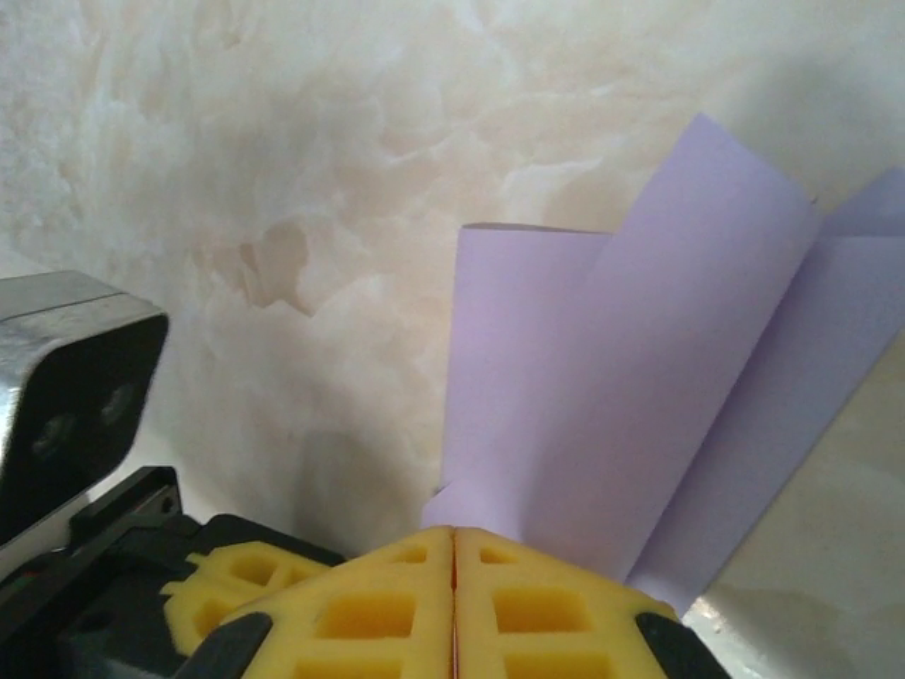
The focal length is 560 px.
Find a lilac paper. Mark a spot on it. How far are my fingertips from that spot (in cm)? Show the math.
Where the fingertips would meet: at (456, 555), depth ≈ 9.3 cm
Lilac paper: at (652, 340), depth ≈ 9.0 cm
Ahead = object depth - fingertip depth = 9.0 - 9.3 = -0.3 cm
Right of the fingertips ≈ 3.2 cm
Down from the fingertips ≈ -3.6 cm
Straight-line distance = √(ahead² + right² + down²) = √((-0.3)² + 3.2² + (-3.6)²) = 4.8 cm
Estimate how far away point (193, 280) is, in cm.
21.2
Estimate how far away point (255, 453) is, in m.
0.190
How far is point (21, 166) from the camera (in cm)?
37.4
